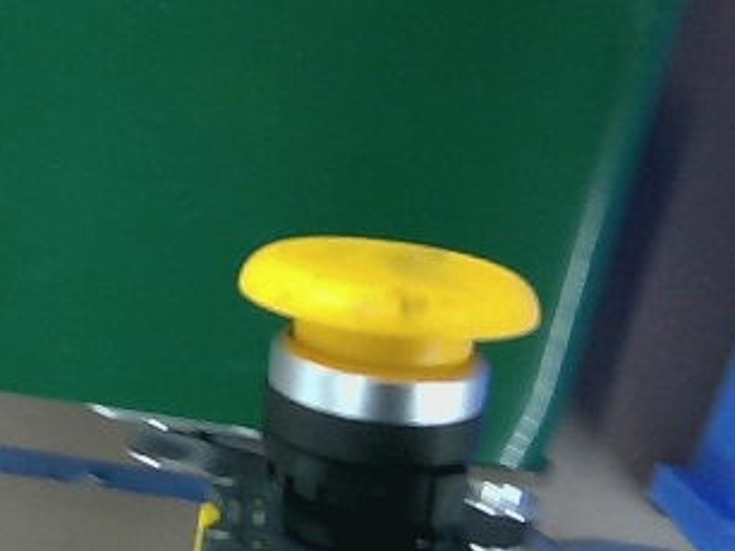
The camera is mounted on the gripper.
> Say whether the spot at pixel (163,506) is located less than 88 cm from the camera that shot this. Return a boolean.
True
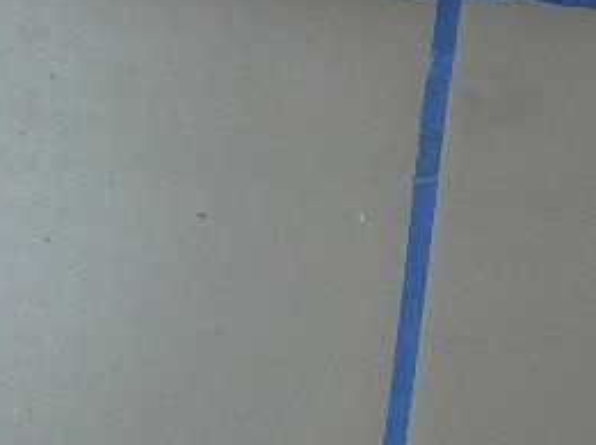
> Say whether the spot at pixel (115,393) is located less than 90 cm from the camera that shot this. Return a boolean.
True
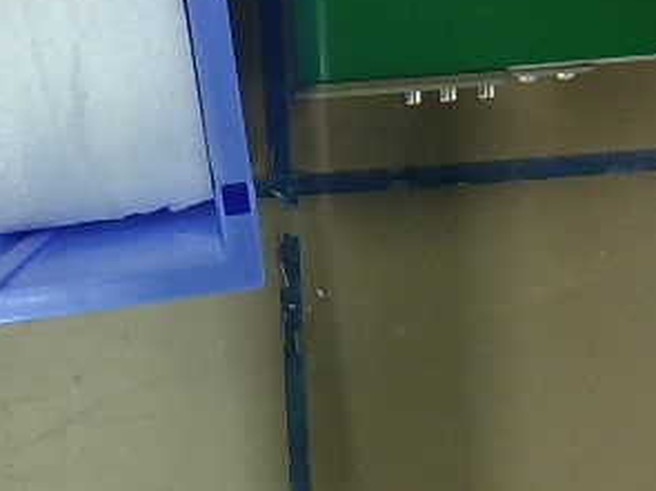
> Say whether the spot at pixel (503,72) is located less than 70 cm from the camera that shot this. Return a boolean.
True
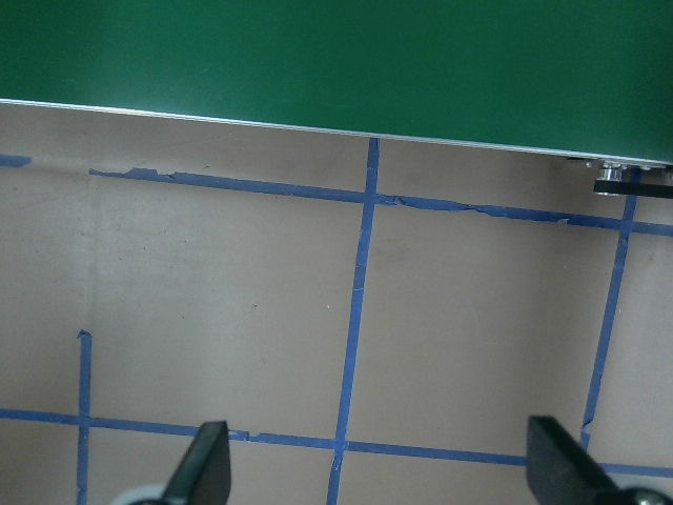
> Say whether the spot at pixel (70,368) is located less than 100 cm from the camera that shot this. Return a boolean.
True
